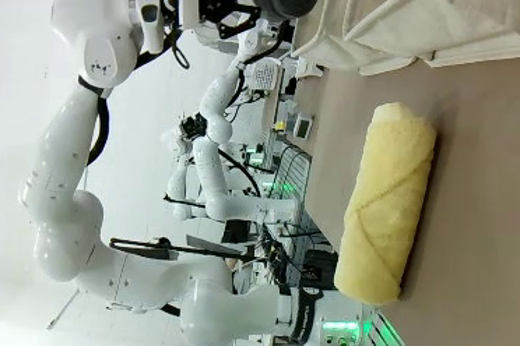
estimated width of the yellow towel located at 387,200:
81 millimeters
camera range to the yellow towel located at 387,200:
545 millimeters
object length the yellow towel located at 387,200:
227 millimeters
